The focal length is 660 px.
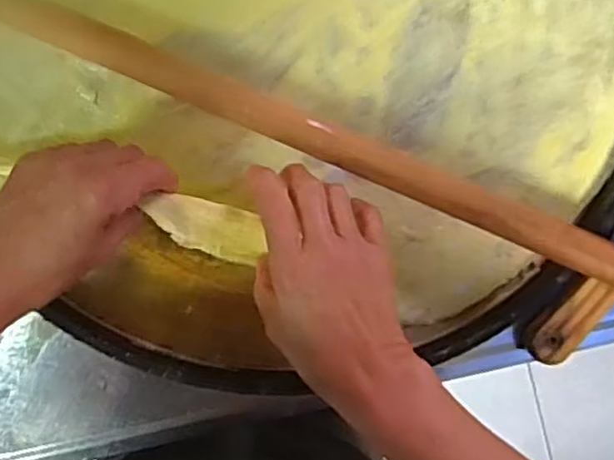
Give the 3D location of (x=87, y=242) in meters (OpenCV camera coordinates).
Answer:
(-0.111, 0.005, 0.329)

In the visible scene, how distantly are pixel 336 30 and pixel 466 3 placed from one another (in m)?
0.095

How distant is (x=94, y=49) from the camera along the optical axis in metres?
0.383

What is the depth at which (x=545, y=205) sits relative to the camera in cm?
47.5

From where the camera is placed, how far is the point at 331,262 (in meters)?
0.366

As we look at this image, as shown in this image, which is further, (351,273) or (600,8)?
(600,8)

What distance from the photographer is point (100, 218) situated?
32.5cm

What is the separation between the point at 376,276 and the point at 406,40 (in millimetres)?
179

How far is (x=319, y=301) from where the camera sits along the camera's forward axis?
14.47 inches

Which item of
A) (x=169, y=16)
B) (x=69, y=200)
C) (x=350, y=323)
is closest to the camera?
(x=69, y=200)

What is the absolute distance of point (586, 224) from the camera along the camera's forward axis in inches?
18.57

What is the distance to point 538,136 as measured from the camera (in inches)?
18.79

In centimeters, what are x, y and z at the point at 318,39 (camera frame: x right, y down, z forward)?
(0.8, -13.5, 44.7)

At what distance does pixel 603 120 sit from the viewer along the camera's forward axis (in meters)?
0.476

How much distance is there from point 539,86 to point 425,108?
0.085 m

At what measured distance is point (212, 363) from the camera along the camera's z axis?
460 mm

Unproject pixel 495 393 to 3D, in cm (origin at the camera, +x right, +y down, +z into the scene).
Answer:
(35.1, 29.6, 136.0)

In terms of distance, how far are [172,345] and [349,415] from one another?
0.481 feet

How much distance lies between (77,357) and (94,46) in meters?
0.237

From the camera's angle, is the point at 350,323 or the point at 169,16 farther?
the point at 169,16

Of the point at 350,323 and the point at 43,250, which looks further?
the point at 350,323

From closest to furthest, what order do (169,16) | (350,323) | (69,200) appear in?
1. (69,200)
2. (350,323)
3. (169,16)

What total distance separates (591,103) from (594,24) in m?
0.057
